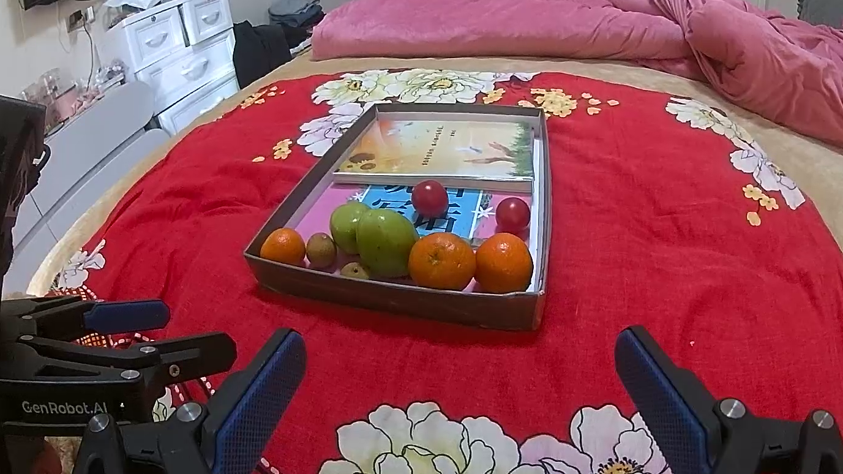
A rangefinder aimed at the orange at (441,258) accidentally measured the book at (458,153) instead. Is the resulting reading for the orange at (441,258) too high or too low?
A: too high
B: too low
A
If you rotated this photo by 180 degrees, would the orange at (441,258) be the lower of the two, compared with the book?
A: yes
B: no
B
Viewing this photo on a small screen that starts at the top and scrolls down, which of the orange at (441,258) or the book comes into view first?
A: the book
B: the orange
A
